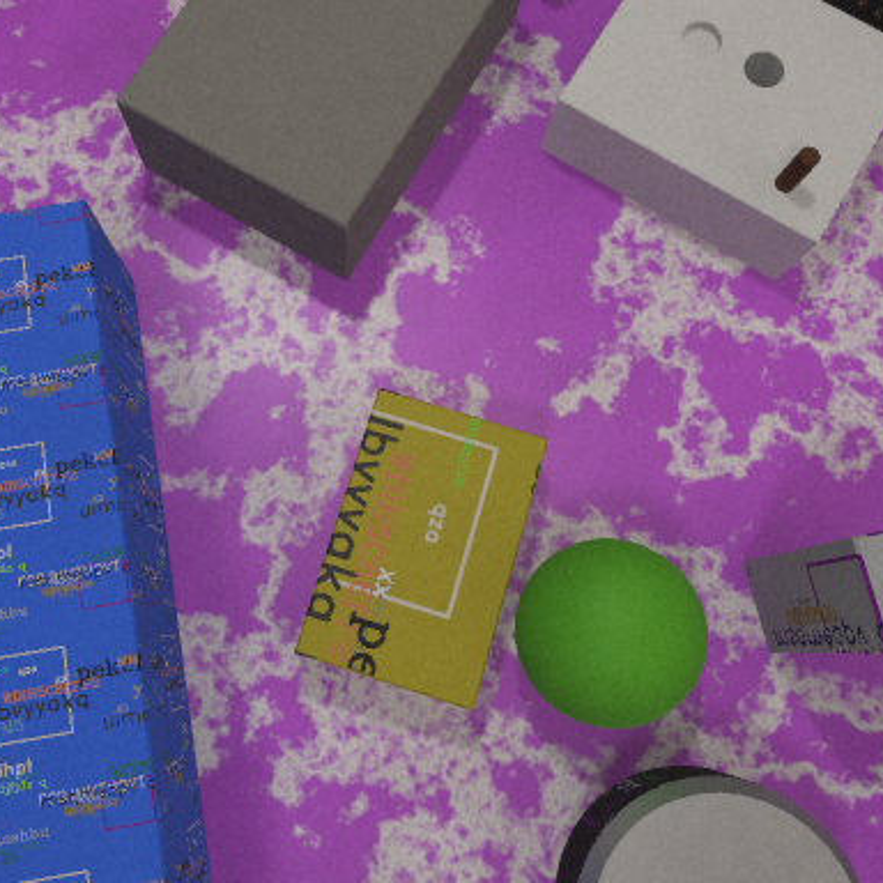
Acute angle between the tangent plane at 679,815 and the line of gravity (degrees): 90
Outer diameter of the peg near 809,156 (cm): 0.7
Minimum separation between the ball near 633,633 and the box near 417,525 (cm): 0.4
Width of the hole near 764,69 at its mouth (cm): 1.4
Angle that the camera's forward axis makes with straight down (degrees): 13
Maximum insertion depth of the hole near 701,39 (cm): 0.4
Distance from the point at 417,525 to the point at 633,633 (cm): 7.3
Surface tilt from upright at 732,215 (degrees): 0
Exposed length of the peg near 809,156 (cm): 1.8
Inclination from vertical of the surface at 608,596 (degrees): 66
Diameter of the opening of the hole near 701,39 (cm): 1.4
